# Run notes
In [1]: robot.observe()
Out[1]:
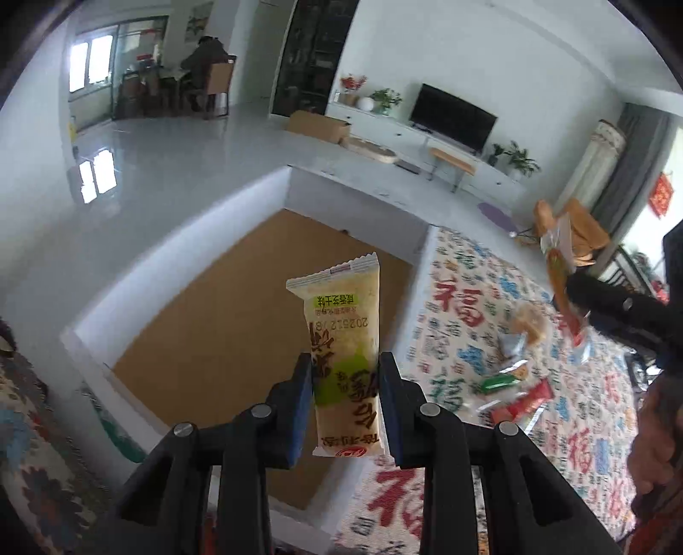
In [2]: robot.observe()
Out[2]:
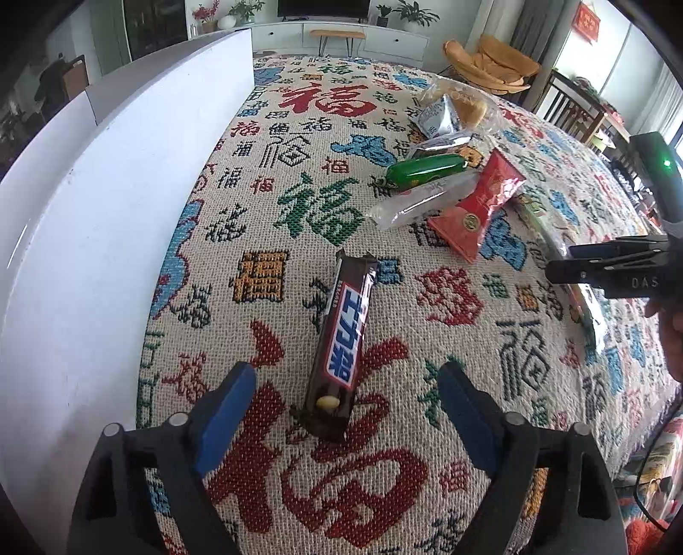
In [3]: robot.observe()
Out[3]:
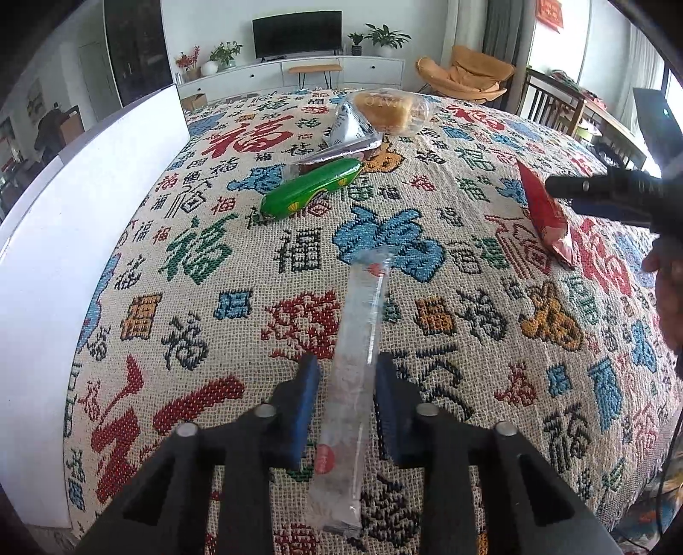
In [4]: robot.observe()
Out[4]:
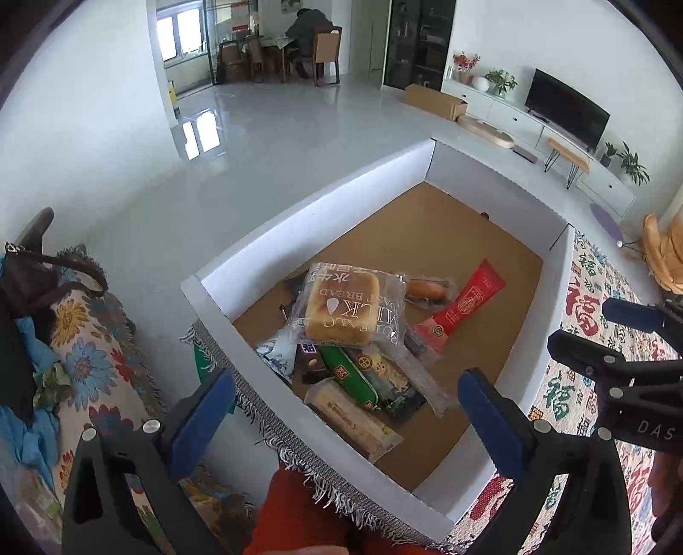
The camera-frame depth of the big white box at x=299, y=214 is 27.4 cm.
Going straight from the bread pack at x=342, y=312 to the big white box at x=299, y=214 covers 12.2 cm.
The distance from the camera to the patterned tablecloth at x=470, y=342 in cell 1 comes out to 41.7 cm.
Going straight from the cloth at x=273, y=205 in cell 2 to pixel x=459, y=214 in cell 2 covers 13.4 cm.
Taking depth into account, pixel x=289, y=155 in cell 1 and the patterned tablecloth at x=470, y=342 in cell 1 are 215.3 cm apart.
